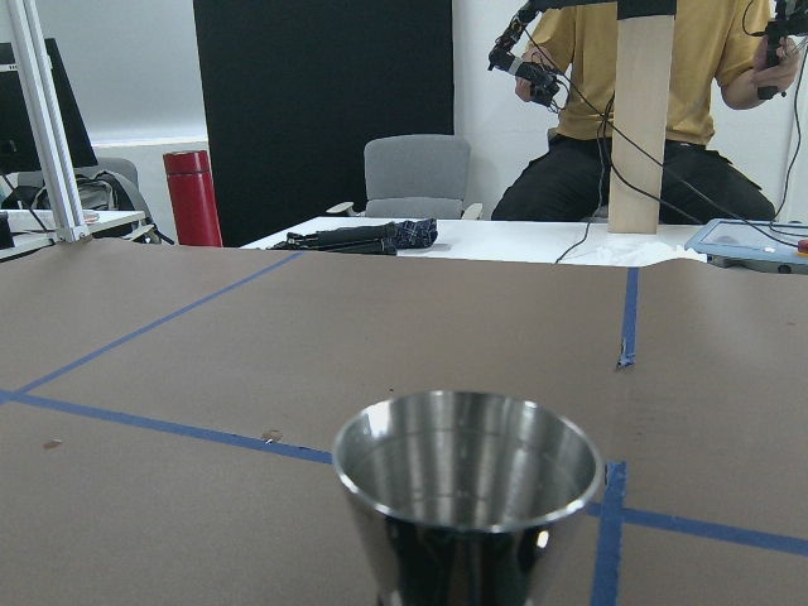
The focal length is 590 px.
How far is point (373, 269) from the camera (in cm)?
66.8
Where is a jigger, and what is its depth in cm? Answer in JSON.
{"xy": [467, 485], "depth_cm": 22.8}
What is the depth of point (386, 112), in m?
2.454
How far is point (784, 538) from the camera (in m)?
0.249
